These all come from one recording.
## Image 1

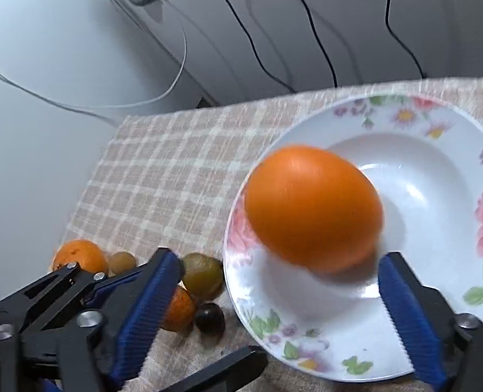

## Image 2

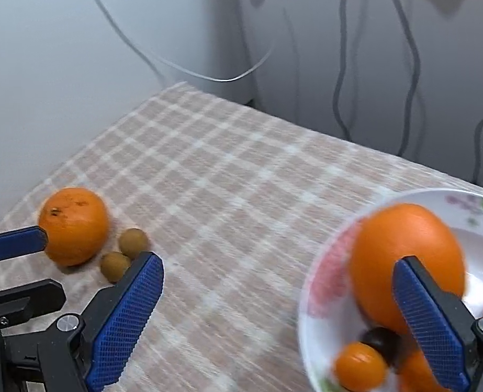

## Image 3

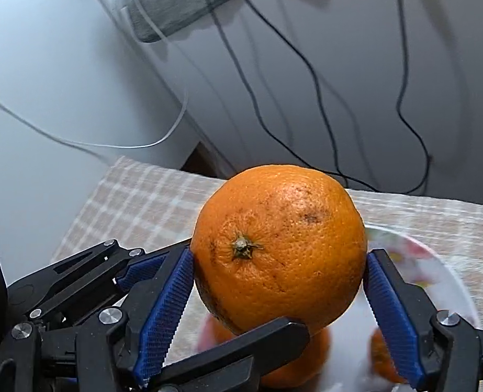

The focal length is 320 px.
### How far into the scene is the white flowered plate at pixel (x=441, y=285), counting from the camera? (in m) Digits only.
0.151

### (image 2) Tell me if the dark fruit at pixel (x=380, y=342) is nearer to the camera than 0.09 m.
No.

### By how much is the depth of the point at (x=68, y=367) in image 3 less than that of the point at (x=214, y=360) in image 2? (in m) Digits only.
0.123

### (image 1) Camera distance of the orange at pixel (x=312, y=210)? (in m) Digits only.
0.158

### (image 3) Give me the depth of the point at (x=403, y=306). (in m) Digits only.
0.079

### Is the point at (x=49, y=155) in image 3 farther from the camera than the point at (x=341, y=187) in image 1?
Yes.

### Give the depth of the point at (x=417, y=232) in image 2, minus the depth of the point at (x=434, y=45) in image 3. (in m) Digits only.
-0.125

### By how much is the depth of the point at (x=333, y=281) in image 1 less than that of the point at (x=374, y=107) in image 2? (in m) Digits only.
0.269

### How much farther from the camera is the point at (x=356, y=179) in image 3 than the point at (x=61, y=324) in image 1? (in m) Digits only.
0.401

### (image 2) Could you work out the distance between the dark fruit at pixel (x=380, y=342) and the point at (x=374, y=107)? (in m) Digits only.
0.400

